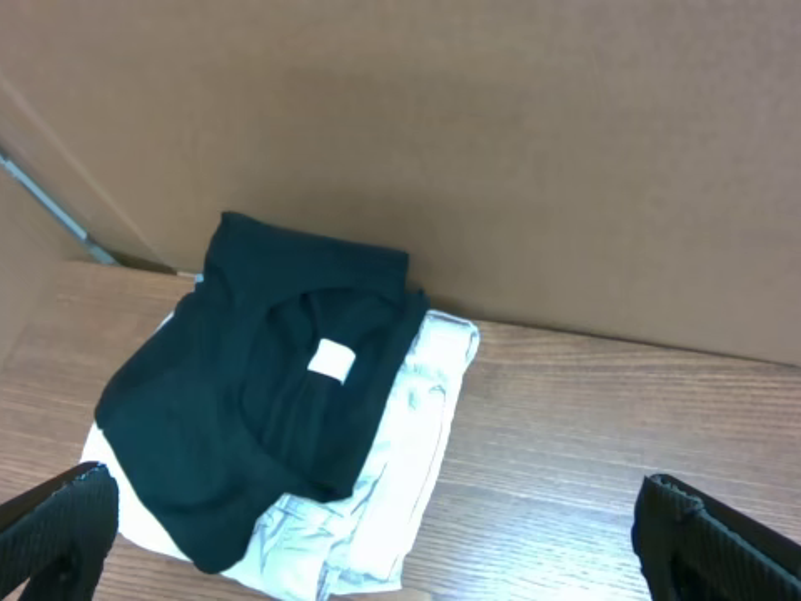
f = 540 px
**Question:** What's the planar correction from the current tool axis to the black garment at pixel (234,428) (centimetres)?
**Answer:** left 10.0; down 17.0

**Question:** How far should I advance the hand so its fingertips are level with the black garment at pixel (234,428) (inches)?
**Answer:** 8.9

